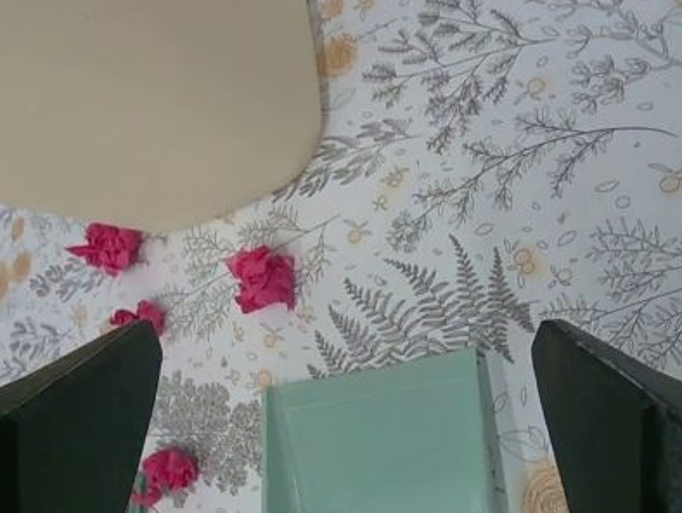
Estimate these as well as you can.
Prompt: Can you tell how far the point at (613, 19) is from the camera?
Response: roughly 34.6 cm

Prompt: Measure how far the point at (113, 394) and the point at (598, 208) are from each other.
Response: roughly 27.4 cm

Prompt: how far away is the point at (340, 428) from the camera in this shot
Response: roughly 39.6 cm

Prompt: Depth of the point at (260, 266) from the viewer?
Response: roughly 41.8 cm

